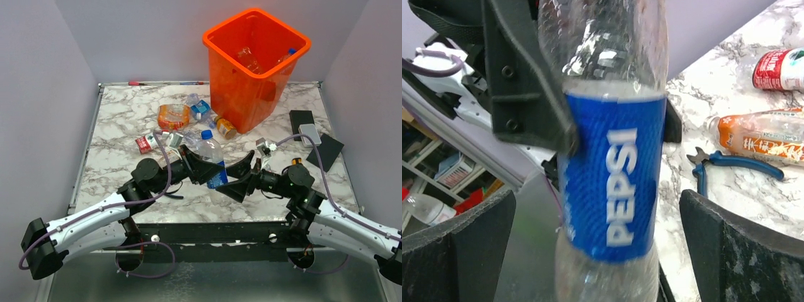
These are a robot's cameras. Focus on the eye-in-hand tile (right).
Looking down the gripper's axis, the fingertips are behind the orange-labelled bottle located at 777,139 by 18.4 cm.
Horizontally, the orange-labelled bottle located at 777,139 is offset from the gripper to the right.
